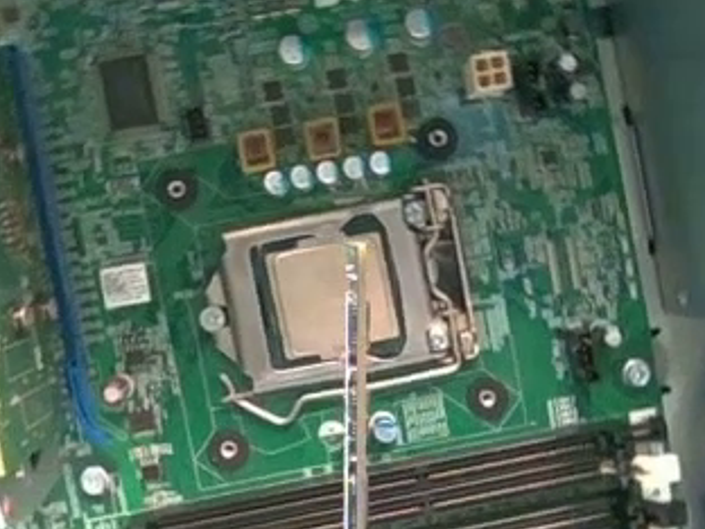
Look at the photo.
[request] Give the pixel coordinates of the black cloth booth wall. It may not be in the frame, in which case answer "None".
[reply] None
[request] How far back from the lens is the motherboard seen at (256,16) in cm? Just the number. It may not be in the frame, in which case answer "None".
[reply] 25.4
